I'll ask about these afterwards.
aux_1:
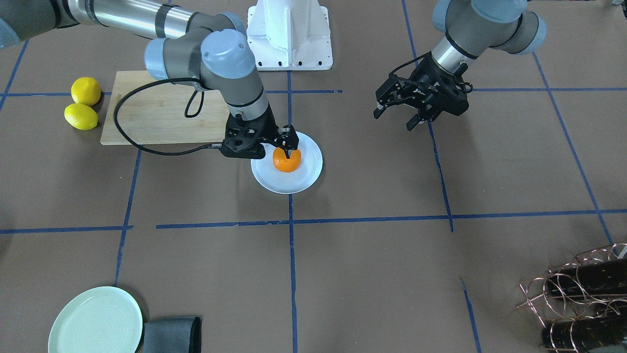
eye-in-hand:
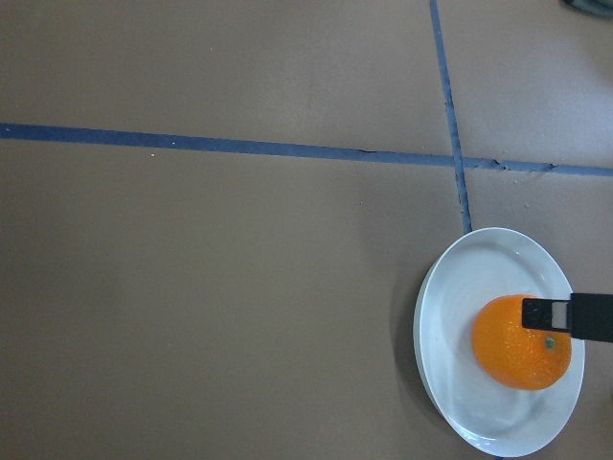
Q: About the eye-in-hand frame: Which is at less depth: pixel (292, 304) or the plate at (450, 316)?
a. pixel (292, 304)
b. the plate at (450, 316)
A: a
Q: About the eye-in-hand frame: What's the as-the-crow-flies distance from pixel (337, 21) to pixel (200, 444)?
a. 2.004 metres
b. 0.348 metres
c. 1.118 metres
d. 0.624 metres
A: b
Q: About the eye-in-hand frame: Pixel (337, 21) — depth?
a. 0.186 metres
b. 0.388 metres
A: b
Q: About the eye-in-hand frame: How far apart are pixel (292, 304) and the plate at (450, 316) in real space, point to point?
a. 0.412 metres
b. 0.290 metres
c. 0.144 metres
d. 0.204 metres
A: c
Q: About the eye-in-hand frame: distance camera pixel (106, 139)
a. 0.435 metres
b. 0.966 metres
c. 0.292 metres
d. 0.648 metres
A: c
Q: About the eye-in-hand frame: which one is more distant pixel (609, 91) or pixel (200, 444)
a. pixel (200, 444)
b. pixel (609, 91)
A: b
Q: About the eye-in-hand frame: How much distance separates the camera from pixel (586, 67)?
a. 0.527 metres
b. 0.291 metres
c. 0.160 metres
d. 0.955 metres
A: a
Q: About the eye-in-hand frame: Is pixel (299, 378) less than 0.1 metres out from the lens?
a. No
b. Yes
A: a
